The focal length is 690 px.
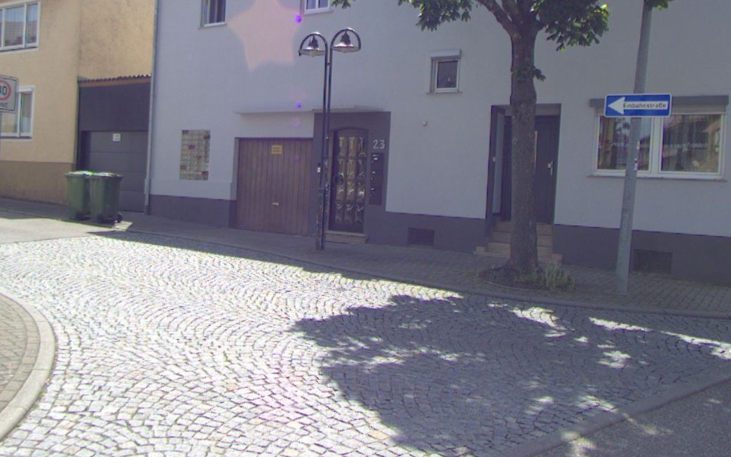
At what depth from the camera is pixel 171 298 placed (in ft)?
25.0

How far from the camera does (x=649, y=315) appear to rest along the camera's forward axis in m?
8.48

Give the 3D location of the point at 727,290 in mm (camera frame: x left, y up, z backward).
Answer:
(-5074, -829, -10360)

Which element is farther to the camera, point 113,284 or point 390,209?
point 390,209

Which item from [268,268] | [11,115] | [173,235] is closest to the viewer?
[268,268]

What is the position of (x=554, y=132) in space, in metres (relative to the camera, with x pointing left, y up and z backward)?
(-3.24, 1.62, -12.30)

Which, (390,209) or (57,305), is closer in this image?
(57,305)

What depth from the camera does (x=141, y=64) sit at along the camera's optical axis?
2110 centimetres

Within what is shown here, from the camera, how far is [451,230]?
1330cm

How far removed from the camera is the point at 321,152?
12079mm

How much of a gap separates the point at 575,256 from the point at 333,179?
5.43 m

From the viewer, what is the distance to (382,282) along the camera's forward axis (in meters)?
9.25

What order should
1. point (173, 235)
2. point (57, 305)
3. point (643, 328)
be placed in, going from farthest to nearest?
point (173, 235) > point (643, 328) > point (57, 305)

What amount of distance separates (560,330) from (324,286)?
2.96 meters

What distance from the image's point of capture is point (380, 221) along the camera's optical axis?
14.0m

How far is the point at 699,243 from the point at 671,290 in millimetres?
1791

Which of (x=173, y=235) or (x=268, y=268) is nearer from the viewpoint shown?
(x=268, y=268)

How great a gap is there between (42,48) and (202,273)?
45.9 ft

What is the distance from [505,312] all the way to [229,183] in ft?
31.7

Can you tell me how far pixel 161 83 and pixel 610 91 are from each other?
11452 mm

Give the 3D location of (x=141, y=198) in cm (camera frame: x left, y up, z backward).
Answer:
(580, 74, -1731)

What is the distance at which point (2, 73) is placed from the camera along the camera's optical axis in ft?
67.7

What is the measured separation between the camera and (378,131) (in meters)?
14.0
